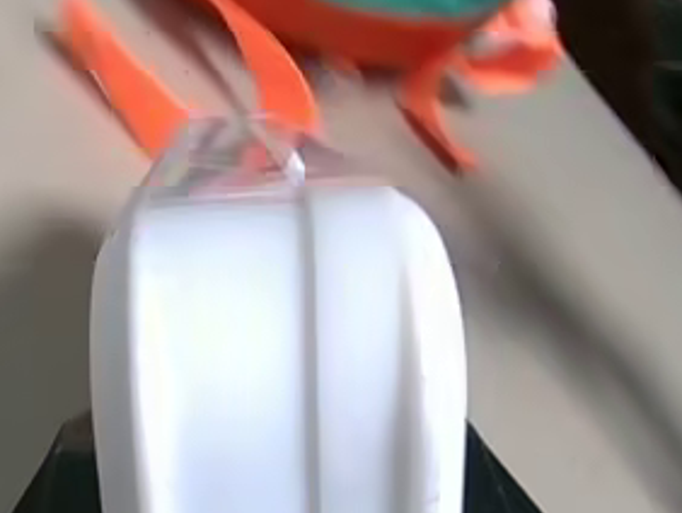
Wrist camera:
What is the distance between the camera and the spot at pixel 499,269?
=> ~475 mm.
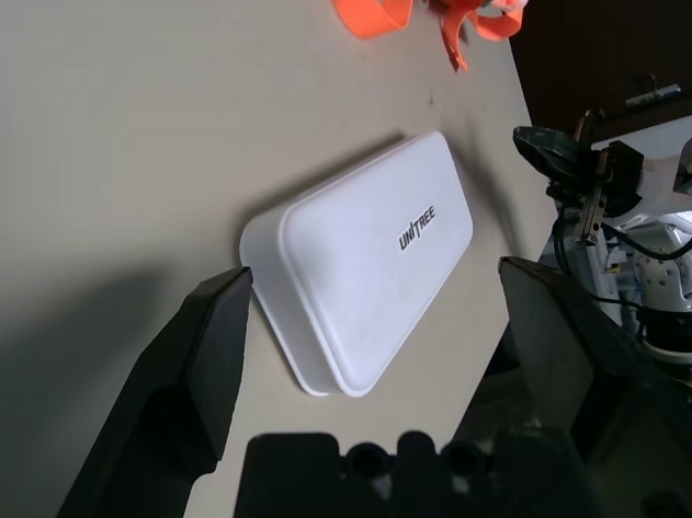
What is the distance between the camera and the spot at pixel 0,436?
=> ~107 mm.
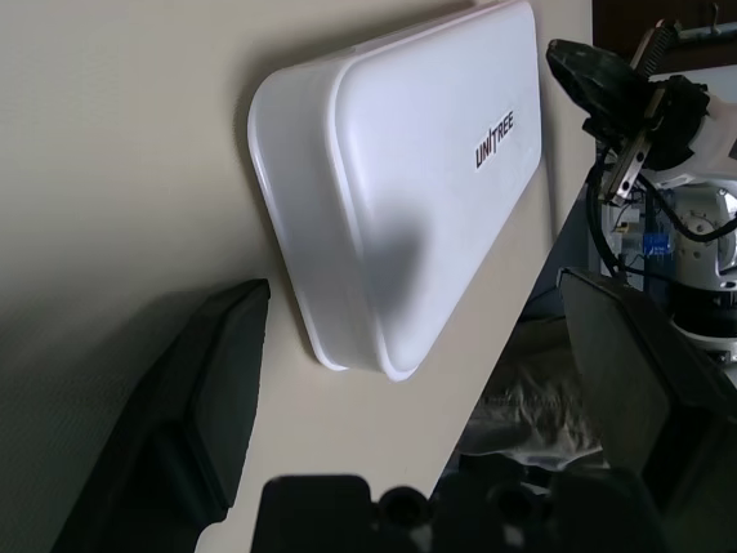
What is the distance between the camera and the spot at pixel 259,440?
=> ~138 mm.
